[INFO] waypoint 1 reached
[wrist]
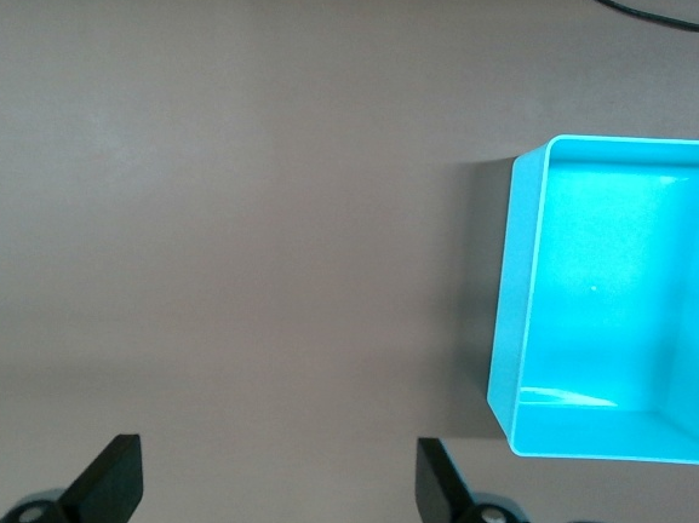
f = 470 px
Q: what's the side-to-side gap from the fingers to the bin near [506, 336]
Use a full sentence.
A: Seen from the wrist camera, the bin near [506, 336] is offset from the fingertips by 22.1 centimeters to the right.
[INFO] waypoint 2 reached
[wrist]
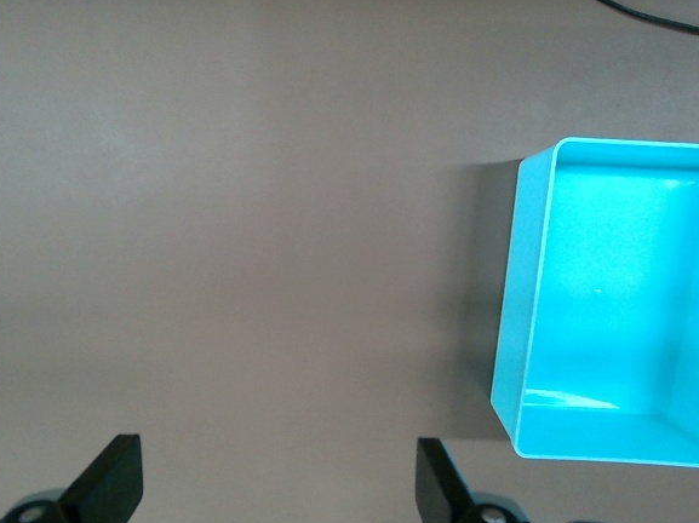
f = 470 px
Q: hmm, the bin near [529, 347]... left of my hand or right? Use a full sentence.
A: With respect to the fingers, the bin near [529, 347] is located on the right.
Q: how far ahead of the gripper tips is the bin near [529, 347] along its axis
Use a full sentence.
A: In the pointing direction, the distance still to close between the jaws and the bin near [529, 347] is 27.3 centimeters.
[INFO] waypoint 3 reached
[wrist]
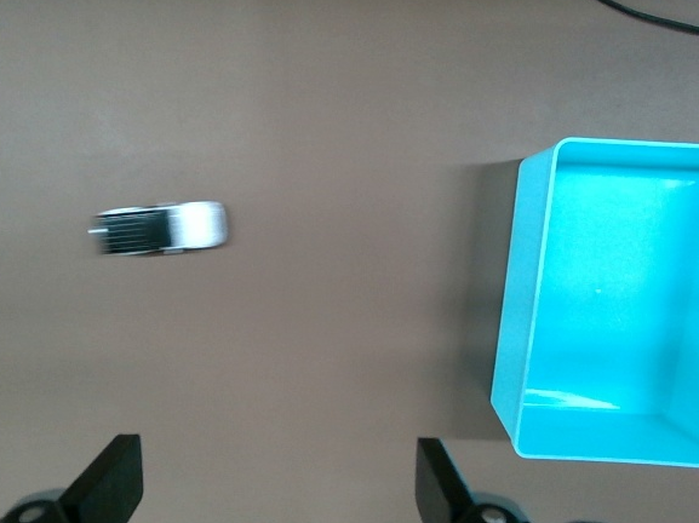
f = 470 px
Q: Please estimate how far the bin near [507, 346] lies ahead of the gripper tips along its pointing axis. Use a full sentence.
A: In the gripper's forward direction, the gap from the tips to the bin near [507, 346] measures 33.9 centimeters.
